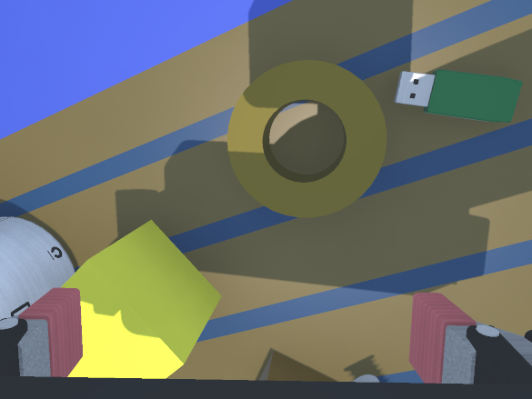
Robot, how far forward along the approach axis is the roll of tape at (323,184) from your fingertips? (in inches) 1.4
How far ahead of the fingertips, along the gripper's axis, is the plug at (460,95)? (in inches) 1.4
How far is the block at (140,307) from the end of the gripper fingers? (in inches) 1.8
What left/right and up/down correction puts the roll of tape at (323,184) dead ahead of the jaws? (in inches) Use signs: + is left and down. (-1.2, -1.6)
what correction lines the end effector up with the plug at (460,95)? horizontal and vertical
(in inches) Count left and down as positive. (-3.2, -2.9)
